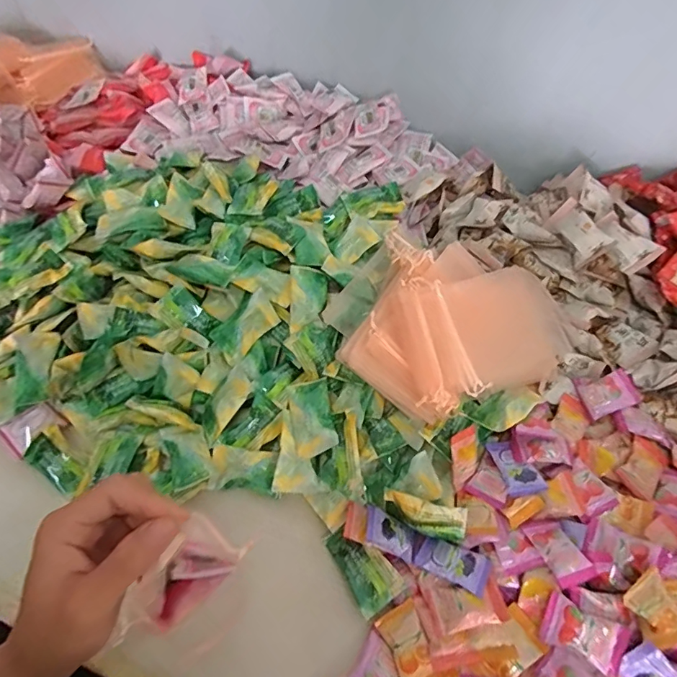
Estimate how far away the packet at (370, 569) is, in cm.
38.0
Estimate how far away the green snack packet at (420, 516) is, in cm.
37.7
